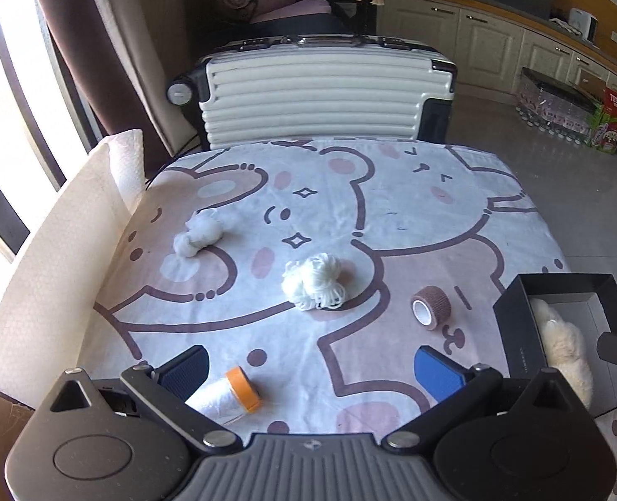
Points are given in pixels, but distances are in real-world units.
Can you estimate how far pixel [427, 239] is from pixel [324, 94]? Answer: 31.7 centimeters.
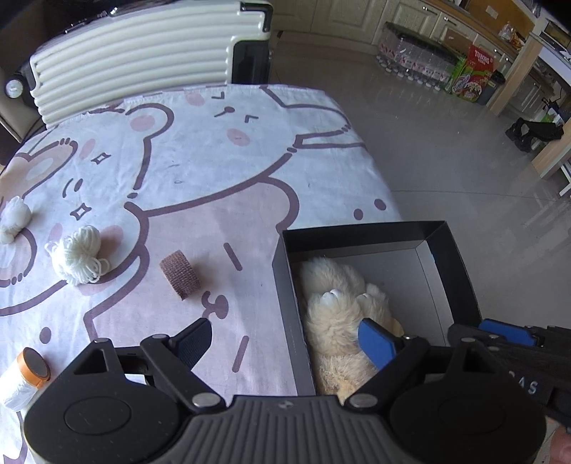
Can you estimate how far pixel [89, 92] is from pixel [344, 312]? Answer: 56.3 centimeters.
